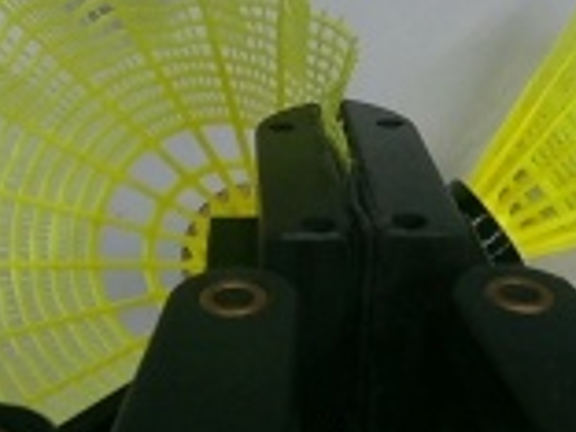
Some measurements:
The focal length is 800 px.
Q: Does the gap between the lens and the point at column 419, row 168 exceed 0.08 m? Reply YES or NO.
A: YES
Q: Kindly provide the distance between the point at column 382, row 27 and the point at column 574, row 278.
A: About 8.2 cm apart.
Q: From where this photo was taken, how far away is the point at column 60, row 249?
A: It's 16.4 cm away.
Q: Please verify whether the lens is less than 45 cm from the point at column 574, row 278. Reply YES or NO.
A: YES
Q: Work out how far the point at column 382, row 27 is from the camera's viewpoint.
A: Depth: 21.5 cm.
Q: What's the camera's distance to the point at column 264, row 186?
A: It's 9.9 cm away.
